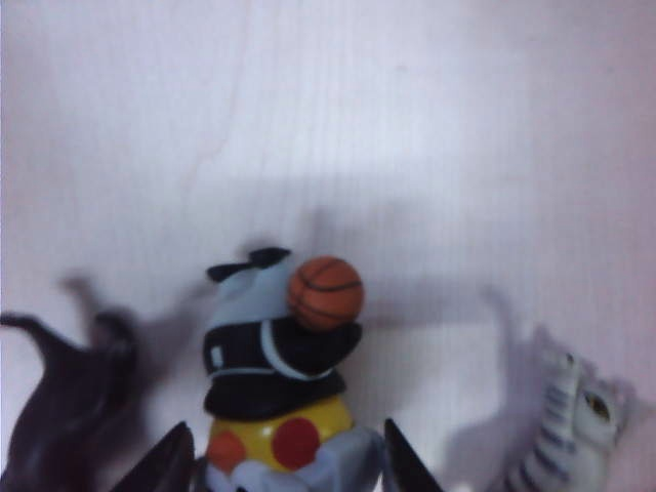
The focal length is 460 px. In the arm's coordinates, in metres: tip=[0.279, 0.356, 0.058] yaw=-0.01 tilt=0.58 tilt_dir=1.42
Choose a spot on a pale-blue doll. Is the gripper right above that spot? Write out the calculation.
Pale-blue doll: at (279, 380)
Where the gripper would land: (290, 425)
Gap right in the image ≈ -0.002 m
Gap up in the image ≈ 0.011 m
Image right, in the arm's axes = (cos(yaw), sin(yaw)) = (cos(-0.01), sin(-0.01)) = (1.000, -0.010)
Image up, in the arm's axes = (-sin(yaw), cos(yaw)) = (0.010, 1.000)
Move = gap right × image right + gap up × image up = -0.002 × (1.000, -0.010) + 0.011 × (0.010, 1.000) = (-0.002, 0.011) m
Target = tip + move = (0.279, 0.356) + (-0.002, 0.011) = (0.277, 0.367) m
Length of the move = √((-0.002)² + 0.011²) = 0.011 m
Lined up (within 0.02 m)? 0.011 < 0.02, so yes
